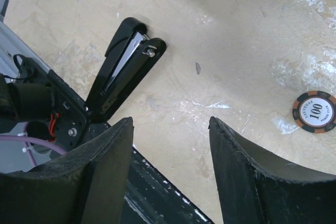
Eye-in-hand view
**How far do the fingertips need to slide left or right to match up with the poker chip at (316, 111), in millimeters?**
right by 137 mm

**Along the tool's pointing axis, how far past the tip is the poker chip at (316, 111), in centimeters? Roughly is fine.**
6 cm

